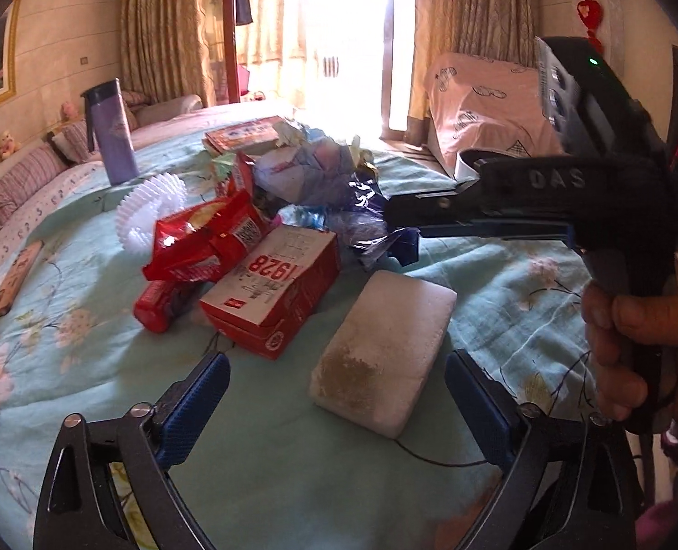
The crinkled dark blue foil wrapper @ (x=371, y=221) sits 0.170 m from the camera.
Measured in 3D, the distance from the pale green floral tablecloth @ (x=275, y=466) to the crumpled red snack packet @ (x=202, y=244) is 0.127 m.
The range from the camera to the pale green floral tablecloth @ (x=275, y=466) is 0.108 m.
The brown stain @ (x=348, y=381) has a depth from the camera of 0.118 m.
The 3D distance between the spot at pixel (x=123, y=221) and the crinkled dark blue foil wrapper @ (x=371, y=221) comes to 0.218 m.
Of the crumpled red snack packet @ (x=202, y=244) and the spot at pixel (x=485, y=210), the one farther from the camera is the crumpled red snack packet @ (x=202, y=244).
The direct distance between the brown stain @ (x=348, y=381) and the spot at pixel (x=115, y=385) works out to 0.151 m.
